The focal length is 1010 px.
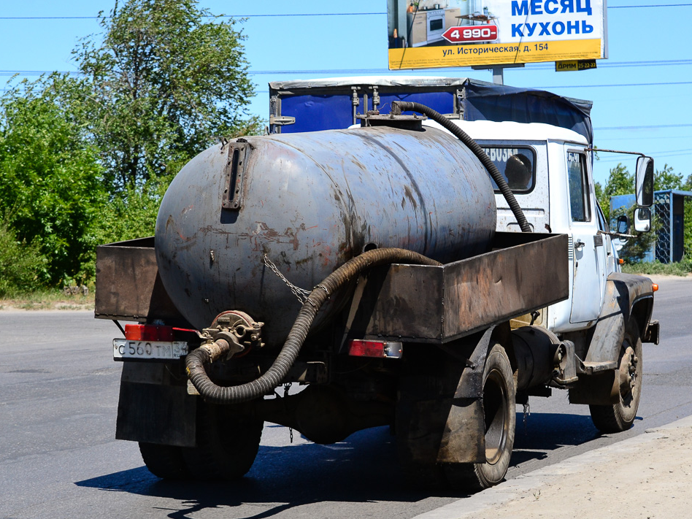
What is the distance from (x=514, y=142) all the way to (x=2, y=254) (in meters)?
20.5

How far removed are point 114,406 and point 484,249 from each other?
477cm

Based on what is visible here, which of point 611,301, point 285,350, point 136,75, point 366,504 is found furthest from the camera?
point 136,75

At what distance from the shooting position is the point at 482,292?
615cm

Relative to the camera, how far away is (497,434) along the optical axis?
22.3 feet

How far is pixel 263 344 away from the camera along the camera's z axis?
577 cm

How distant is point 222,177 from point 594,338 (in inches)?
171

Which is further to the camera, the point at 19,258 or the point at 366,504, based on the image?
the point at 19,258

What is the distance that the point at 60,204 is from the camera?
27999 mm

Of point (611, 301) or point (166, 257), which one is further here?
point (611, 301)

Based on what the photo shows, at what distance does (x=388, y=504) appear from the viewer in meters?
6.38

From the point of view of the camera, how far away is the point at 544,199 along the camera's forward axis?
831 cm

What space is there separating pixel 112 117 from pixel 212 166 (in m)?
30.3

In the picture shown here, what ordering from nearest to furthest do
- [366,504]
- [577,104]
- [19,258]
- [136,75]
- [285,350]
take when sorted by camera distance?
[285,350], [366,504], [577,104], [19,258], [136,75]

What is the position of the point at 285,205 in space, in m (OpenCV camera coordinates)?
(-0.33, -0.30, 5.53)

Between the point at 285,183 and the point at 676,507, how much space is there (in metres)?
2.77

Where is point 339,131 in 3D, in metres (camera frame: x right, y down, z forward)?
(-0.04, -0.83, 6.54)

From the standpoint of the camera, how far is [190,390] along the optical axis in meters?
5.69

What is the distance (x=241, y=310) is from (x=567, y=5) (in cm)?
2346

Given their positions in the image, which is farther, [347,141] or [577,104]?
[577,104]

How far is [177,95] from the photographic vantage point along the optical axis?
1403 inches

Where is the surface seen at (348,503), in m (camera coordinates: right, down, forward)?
(0.02, 1.56, 6.44)

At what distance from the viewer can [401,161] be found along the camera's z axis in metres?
6.39
